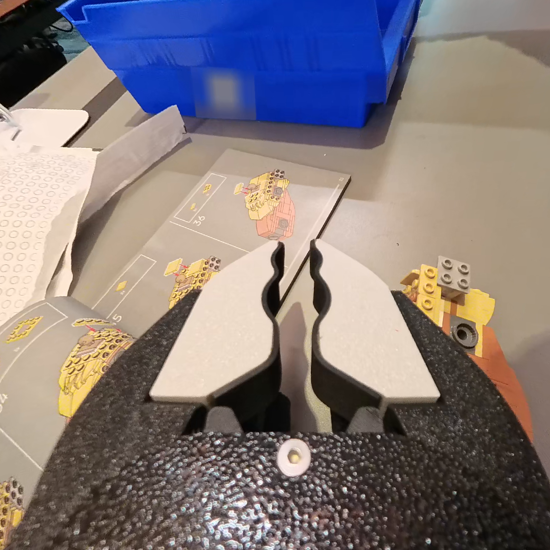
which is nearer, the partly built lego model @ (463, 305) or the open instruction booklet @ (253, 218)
the partly built lego model
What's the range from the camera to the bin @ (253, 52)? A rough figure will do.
approximately 22 centimetres
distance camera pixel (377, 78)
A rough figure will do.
approximately 20 centimetres
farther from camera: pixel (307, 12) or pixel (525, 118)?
pixel (525, 118)
